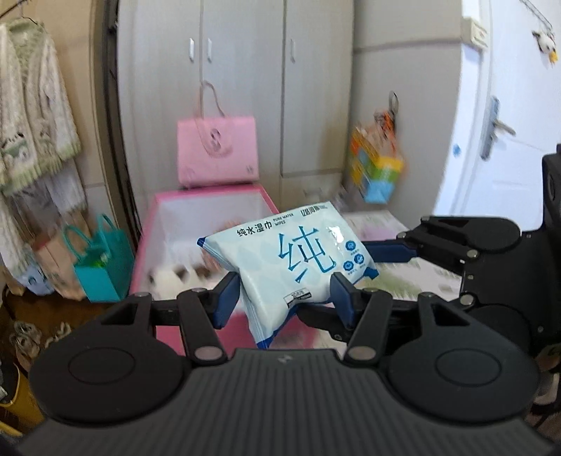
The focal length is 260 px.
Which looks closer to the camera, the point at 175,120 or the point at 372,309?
the point at 372,309

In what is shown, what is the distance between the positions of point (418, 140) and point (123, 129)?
113.2 centimetres

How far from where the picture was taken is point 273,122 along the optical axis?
110.3cm

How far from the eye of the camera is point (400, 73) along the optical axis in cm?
80.8

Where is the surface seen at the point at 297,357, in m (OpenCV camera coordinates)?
(0.003, 0.035, 0.059)

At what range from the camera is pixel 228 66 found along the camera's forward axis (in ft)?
3.022

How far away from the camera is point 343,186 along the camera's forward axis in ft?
4.515

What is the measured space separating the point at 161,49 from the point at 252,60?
38.5cm

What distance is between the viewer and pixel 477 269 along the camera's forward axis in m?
0.121

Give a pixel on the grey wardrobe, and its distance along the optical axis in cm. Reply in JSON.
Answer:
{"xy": [245, 70], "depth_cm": 95.1}

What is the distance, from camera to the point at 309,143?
1210 millimetres

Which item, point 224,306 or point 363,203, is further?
point 363,203

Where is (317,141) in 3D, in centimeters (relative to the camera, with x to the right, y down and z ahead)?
(16.3, -36.3, 121.7)

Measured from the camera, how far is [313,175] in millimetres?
1303

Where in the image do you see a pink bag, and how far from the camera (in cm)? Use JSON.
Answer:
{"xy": [217, 147], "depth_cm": 96.5}

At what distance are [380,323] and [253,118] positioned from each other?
1019 millimetres

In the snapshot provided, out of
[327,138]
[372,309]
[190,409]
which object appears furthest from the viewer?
[327,138]

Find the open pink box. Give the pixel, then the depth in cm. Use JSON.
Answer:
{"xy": [165, 225], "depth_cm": 46.0}

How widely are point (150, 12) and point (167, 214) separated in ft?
2.915

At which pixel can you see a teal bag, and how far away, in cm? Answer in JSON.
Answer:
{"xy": [102, 267], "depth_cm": 80.9}

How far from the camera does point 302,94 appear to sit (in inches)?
42.54
